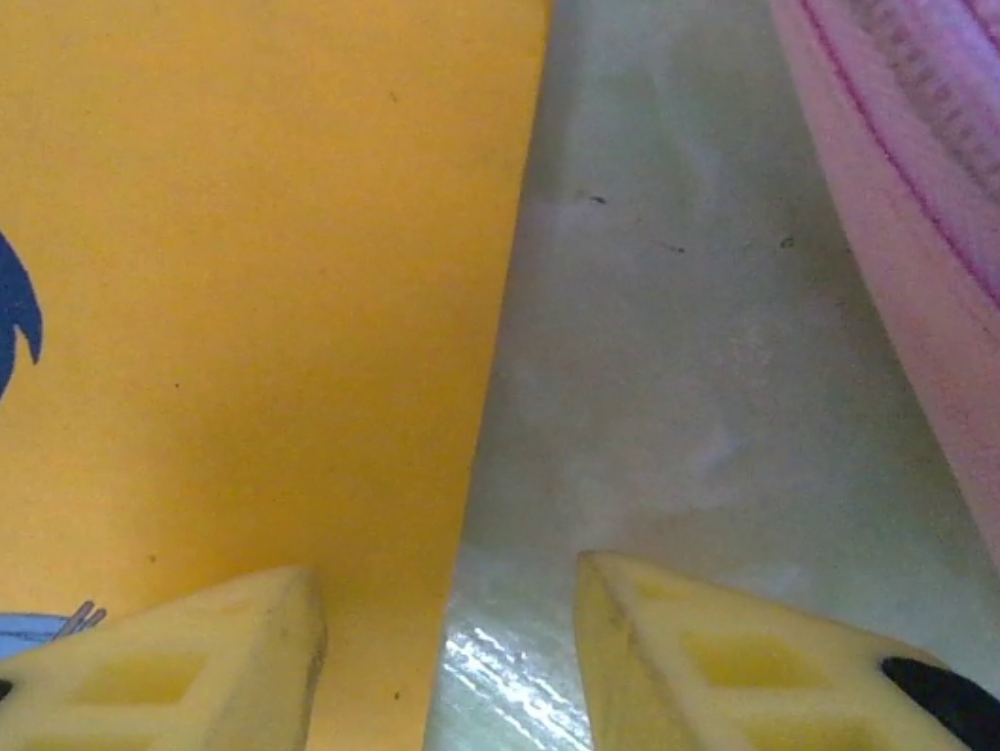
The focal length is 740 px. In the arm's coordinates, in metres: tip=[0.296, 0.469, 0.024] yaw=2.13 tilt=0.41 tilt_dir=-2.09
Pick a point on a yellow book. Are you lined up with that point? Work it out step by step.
Yellow book: pixel (169, 178)
Spot straight below the gripper: (446, 582)
Offset right in the picture ≈ -0.027 m
Offset up in the picture ≈ 0.051 m
Picture right, in the arm's axes = (cos(yaw), sin(yaw)) = (cos(2.13), sin(2.13)) = (-0.531, 0.848)
Picture up, in the arm's axes = (-sin(yaw), cos(yaw)) = (-0.848, -0.531)
Move = offset right × picture right + offset up × picture up = -0.027 × (-0.531, 0.848) + 0.051 × (-0.848, -0.531) = (-0.029, -0.050) m
Target = tip + move = (0.296, 0.469) + (-0.029, -0.050) = (0.267, 0.419) m
Length of the move = √((-0.029)² + (-0.050)²) = 0.058 m
Lined up (within 0.02 m)? 0.058 ≥ 0.02, so no
